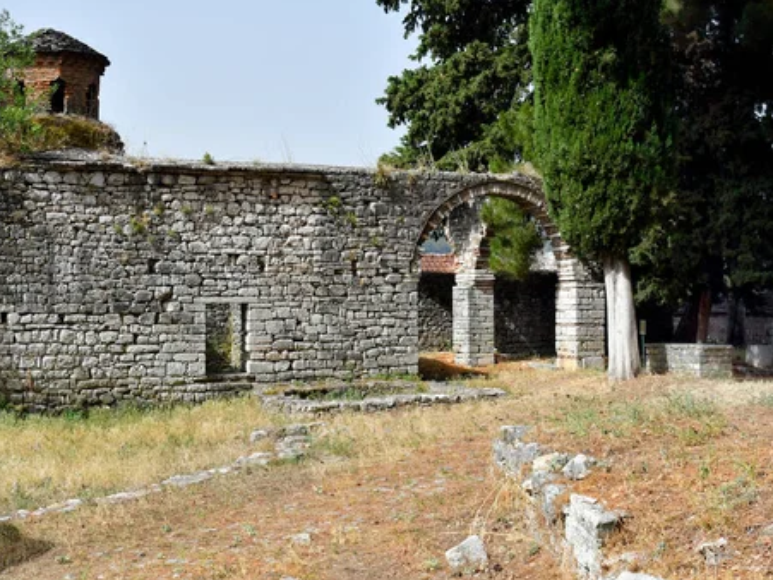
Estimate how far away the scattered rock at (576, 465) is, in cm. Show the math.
Edges: (587, 455), (570, 479)
Real size ≈ 21.6 cm
Size in the image = √((587 - 570)² + (479 - 455)²) = 29 px
Focal length ≈ 910 px
Depth = focal length · real size / size in the image = 910 · 21.6 / 29 = 677.8 cm
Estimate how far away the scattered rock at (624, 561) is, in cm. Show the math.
Edges: (602, 561), (645, 560)
Real size ≈ 24.1 cm
Size in the image = √((645 - 602)² + (561 - 560)²) = 43 px
Depth = focal length · real size / size in the image = 910 · 24.1 / 43 = 510.0 cm
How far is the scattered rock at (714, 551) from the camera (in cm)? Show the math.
Edges: (695, 551), (727, 551)
Real size ≈ 17.5 cm
Size in the image = 727 - 695 = 32 px
Depth = focal length · real size / size in the image = 910 · 17.5 / 32 = 497.7 cm
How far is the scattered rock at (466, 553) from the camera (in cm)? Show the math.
Edges: (444, 553), (487, 553)
Real size ≈ 29.0 cm
Size in the image = 487 - 444 = 43 px
Depth = focal length · real size / size in the image = 910 · 29.0 / 43 = 613.7 cm
